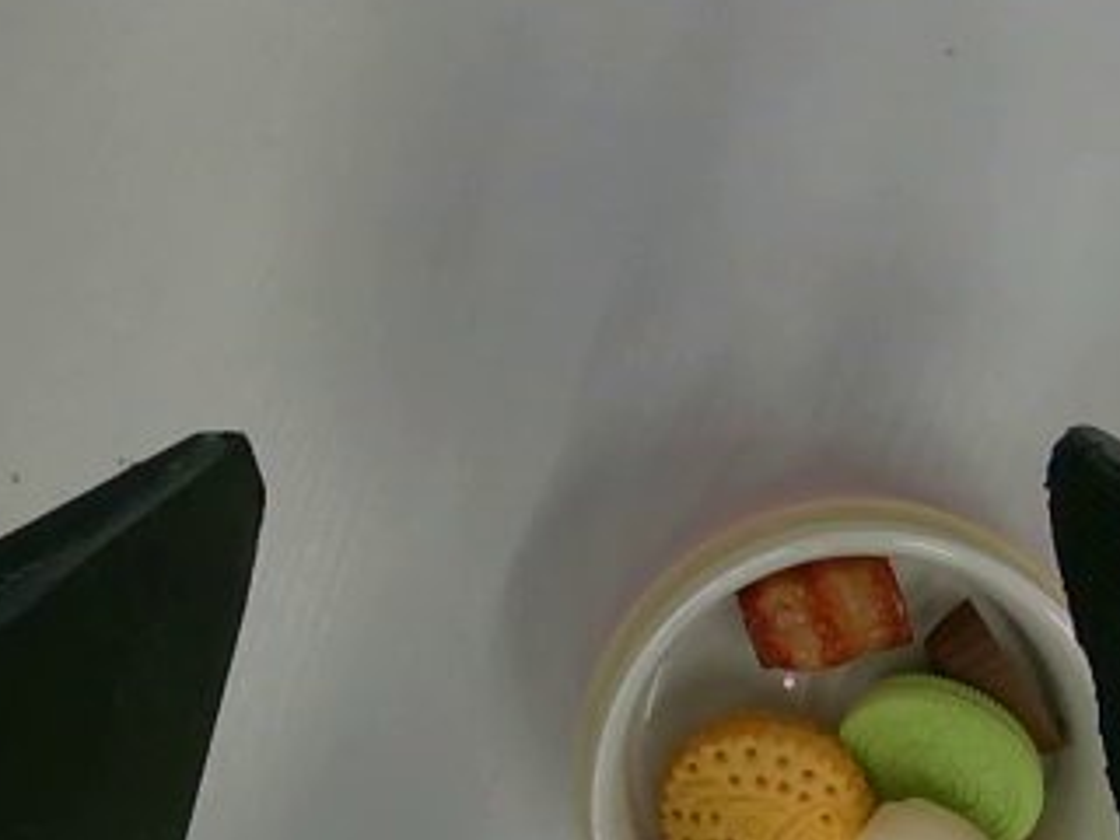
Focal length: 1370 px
Input: Which way, rightward or leftward in the camera's view, must the orange cookie be slid to knock into the green macaron?
A) leftward
B) rightward
Output: B) rightward
Input: Sweeping across the image from its right edge, which of the green macaron or the orange cookie would the gripper draw level with first?
A) the orange cookie
B) the green macaron
Output: B) the green macaron
